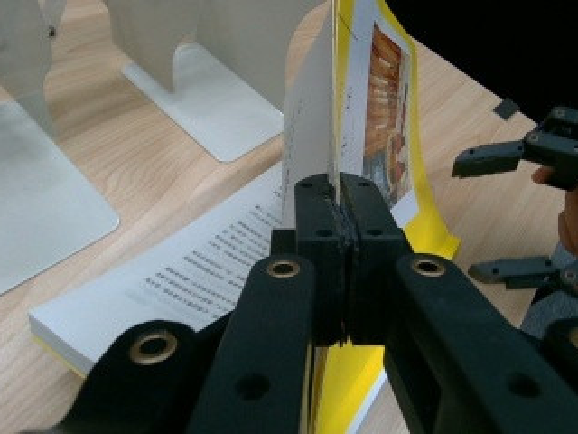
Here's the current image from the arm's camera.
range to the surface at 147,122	0.312 m
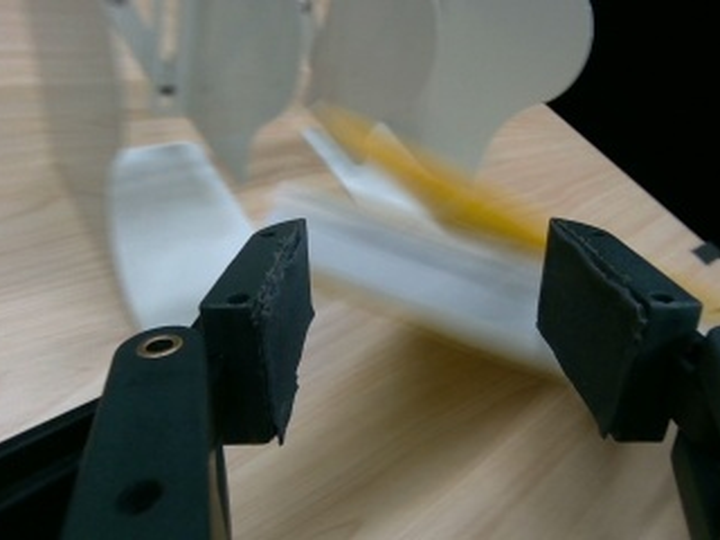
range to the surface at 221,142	0.304 m
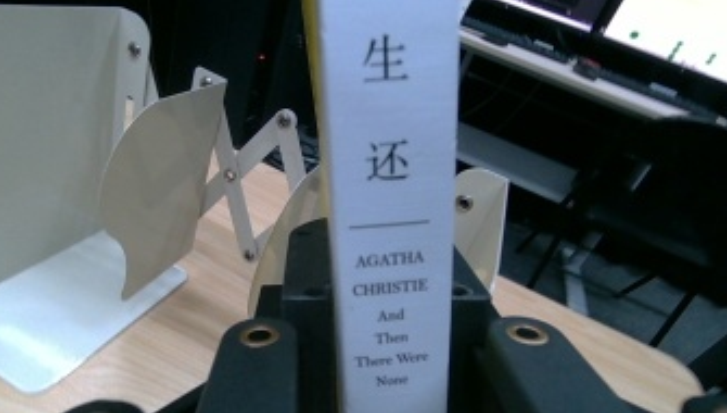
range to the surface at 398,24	0.055 m
